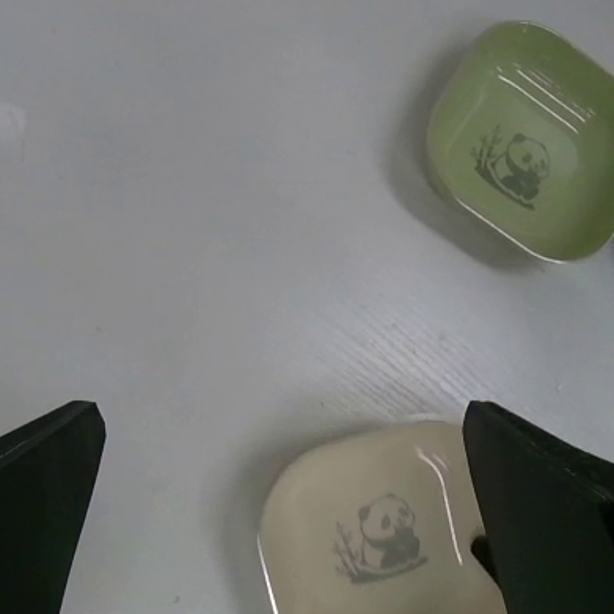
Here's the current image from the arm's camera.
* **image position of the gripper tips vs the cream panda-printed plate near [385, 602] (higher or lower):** higher
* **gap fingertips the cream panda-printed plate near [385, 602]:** 10.3 inches
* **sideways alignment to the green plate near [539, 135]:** right: 6.7 inches
